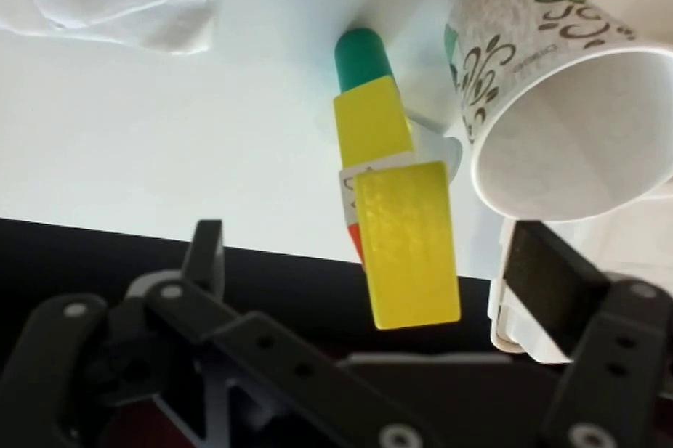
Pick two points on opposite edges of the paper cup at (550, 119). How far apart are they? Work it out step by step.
Physical span ≈ 8.8 cm
Opposite edges: (499, 214), (608, 15)
Span in the image = √((608 − 499)² + (214 − 15)²) = 227 px
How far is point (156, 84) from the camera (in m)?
0.324
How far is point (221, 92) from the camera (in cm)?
32.7
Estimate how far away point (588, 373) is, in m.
0.084
